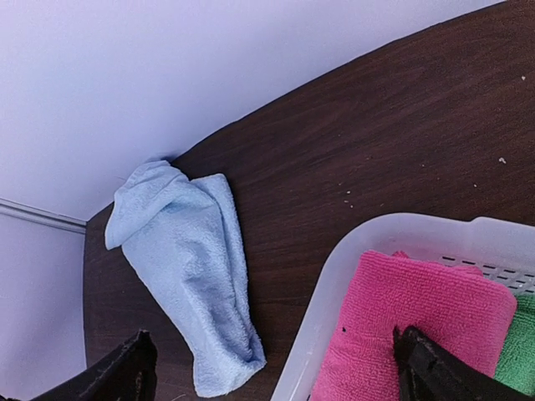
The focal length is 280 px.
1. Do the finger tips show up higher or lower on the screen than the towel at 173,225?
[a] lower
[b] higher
a
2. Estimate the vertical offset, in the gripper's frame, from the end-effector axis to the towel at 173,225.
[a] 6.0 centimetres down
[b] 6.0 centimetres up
a
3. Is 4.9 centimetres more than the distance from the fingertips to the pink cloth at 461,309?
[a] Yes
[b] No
b
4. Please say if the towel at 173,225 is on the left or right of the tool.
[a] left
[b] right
a
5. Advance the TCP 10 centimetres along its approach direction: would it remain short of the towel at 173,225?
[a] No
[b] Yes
b
